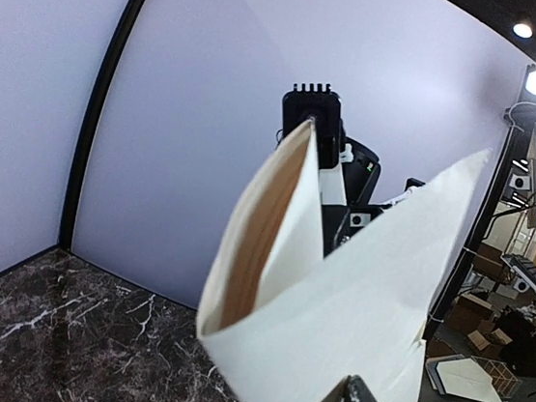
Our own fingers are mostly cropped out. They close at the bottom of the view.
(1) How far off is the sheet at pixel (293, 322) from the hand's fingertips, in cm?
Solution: 4.1
